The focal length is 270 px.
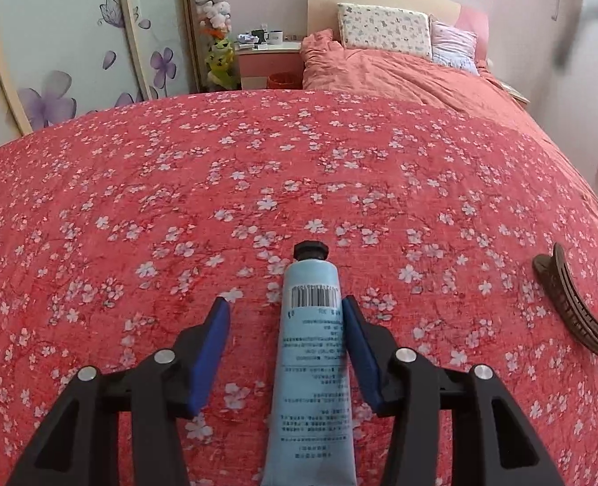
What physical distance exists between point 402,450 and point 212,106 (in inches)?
11.93

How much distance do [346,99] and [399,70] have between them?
121.1 centimetres

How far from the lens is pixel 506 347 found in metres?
0.111

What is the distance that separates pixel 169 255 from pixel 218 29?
6.188ft

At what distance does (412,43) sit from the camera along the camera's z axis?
1302mm

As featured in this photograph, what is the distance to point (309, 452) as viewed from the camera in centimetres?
7.2

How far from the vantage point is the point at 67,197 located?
0.553 ft

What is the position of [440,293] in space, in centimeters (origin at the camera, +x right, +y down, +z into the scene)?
(7.6, 2.7, 13.2)

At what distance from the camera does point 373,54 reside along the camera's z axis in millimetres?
1264

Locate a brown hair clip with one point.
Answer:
(572, 309)

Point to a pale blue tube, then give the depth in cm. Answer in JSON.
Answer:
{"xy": [315, 367], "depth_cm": 9.0}

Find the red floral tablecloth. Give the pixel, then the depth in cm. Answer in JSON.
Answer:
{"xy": [154, 215], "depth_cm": 15.8}

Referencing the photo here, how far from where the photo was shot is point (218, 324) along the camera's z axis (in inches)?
3.78

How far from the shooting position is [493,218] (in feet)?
0.558

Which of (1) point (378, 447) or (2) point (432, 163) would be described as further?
(2) point (432, 163)

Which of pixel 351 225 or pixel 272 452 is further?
pixel 351 225

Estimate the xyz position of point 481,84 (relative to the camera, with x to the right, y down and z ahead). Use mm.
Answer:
(1161, -983, 1213)

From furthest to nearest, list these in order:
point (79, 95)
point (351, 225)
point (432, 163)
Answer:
point (79, 95) > point (432, 163) > point (351, 225)

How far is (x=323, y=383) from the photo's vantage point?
87mm

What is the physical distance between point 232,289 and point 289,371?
54 mm
